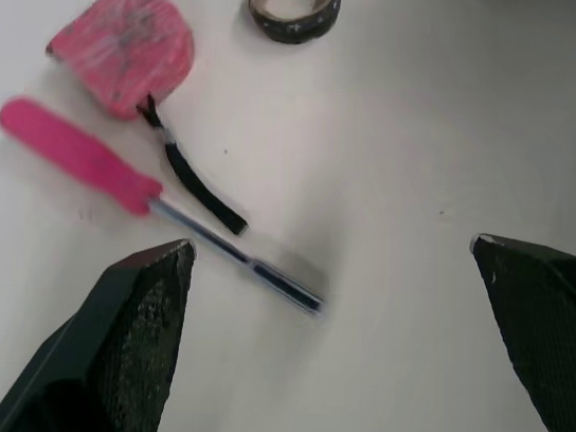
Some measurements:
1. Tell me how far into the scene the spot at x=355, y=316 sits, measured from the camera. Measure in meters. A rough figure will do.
That's 0.15 m.
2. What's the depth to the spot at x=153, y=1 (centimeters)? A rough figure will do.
Looks like 19 cm.
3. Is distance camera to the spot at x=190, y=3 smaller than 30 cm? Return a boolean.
true
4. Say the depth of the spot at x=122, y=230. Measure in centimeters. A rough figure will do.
The spot at x=122, y=230 sits about 18 cm away.
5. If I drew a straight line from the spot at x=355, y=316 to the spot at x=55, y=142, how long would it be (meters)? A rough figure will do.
I get 0.15 m.
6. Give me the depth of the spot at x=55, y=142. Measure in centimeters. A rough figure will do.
Approximately 18 cm.
